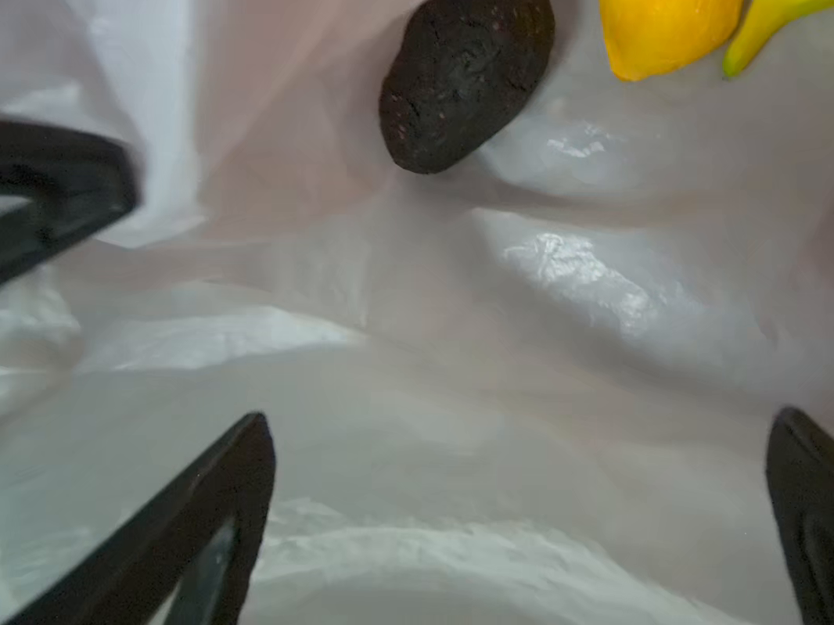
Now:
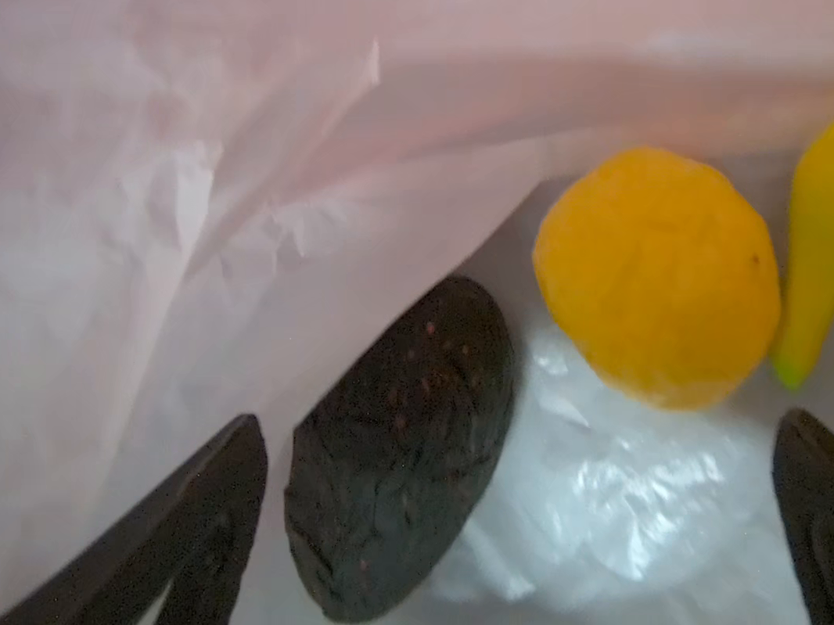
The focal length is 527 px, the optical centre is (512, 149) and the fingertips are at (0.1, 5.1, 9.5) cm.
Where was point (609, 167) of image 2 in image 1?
out of view
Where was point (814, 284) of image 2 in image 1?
[760, 14]
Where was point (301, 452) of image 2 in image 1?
[414, 38]
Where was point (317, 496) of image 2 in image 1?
[419, 71]
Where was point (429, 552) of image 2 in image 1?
[480, 130]
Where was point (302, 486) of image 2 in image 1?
[409, 65]
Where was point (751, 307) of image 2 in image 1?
[721, 8]
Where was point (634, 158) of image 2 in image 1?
out of view
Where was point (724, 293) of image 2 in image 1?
out of view
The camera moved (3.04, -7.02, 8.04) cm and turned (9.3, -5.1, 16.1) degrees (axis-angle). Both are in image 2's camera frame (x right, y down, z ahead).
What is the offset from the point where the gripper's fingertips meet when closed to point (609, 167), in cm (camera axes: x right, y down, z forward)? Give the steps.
Match in image 1: out of view, so can't triangulate
Estimated depth ≈ 12.2 cm
Right of the camera = (x − centre x) × depth / focal length = (609 − 512) × 12.2 / 527 = 2.2 cm
Down from the camera = (y − centre y) × depth / focal length = (167 − 149) × 12.2 / 527 = 0.4 cm
From the fingertips = (right, down, depth) − fingertips = (2.2, 0.4, 12.2) − (0.1, 5.1, 9.5) = (2.1, -4.7, 2.7) cm
Between the fingers? no
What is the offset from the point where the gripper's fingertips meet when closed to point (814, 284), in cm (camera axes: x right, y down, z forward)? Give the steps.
Match in image 1: (760, 14)
Lens distortion: small, but non-square pixels can throw off triangulation
Estimated depth ≈ 11.9 cm
Right of the camera ≈ 6.8 cm
Down from the camera ≈ 2.8 cm
From the fingertips = (right, down, depth) − fingertips = (6.8, 2.8, 11.9) − (0.1, 5.1, 9.5) = (6.7, -2.3, 2.4) cm
Between the fingers? no
